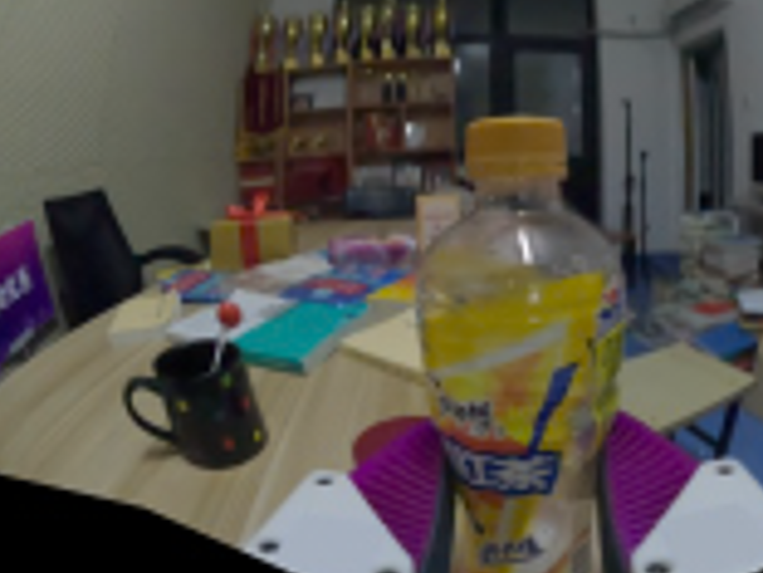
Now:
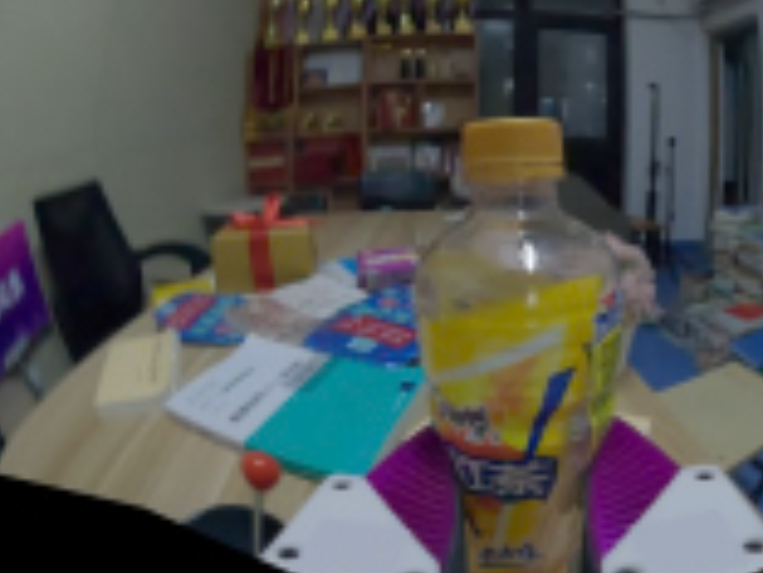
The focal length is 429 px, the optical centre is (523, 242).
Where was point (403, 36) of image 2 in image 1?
[385, 61]
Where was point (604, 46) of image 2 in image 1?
[578, 66]
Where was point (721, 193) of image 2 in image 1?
[697, 202]
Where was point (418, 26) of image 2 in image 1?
[399, 52]
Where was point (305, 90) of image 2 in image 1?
[294, 114]
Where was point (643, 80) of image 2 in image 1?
[616, 97]
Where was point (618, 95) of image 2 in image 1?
[592, 112]
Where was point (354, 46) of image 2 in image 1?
[339, 71]
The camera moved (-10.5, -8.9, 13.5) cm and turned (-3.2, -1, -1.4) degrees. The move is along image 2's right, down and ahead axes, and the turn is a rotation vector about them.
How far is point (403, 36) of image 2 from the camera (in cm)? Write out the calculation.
Match in image 1: (385, 61)
Lens distortion: too large to triangulate
Estimated depth: about 283.9 cm
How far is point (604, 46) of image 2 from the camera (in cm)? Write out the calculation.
Match in image 1: (578, 66)
Lens distortion: too large to triangulate
Estimated depth: about 337.8 cm
